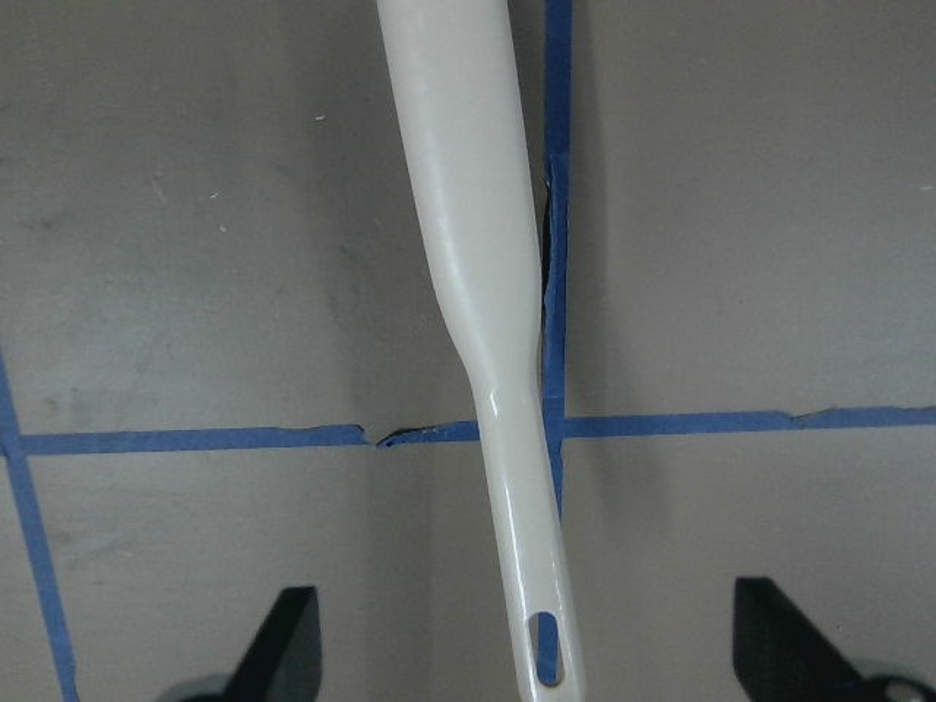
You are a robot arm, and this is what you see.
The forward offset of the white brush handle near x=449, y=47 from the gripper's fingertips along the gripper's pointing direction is 2 in.
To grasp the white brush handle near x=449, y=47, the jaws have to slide left.
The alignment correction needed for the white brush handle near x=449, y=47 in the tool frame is 1 in to the left and 6 in up.
